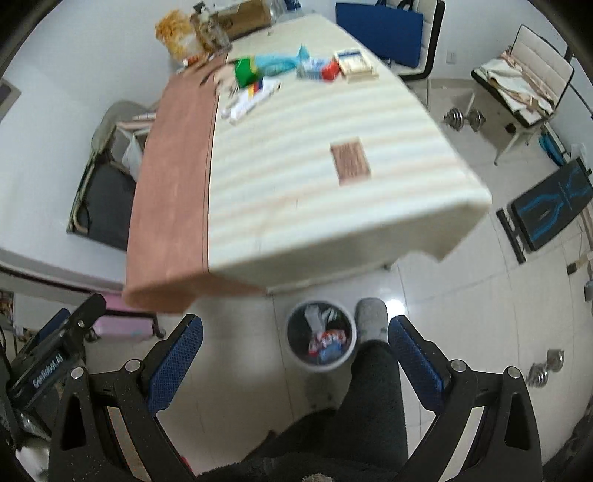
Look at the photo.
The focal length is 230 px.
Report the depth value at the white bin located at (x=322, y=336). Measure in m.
0.764 m
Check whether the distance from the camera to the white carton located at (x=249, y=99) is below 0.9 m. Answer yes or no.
yes
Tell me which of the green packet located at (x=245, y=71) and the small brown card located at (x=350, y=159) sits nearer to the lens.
the small brown card
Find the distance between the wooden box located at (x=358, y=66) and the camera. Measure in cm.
34.6 cm
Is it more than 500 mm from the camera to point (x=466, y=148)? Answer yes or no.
yes
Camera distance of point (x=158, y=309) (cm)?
52.6 cm
